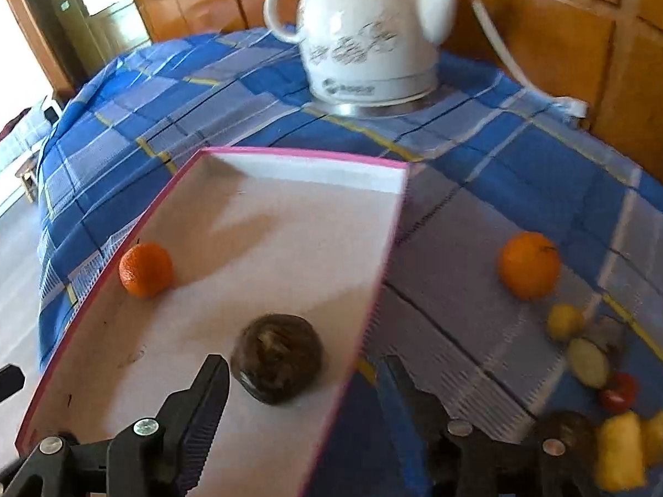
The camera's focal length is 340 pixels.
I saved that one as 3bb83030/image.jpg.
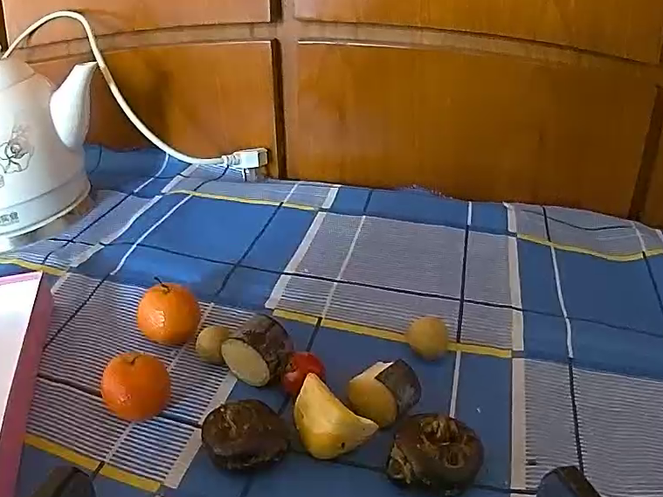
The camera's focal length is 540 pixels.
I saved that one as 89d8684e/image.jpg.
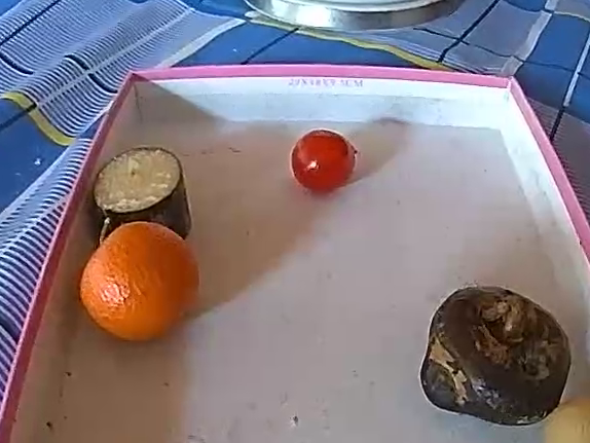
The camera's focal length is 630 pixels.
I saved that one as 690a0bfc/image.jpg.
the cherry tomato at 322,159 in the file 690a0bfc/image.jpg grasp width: 0.027 metres.
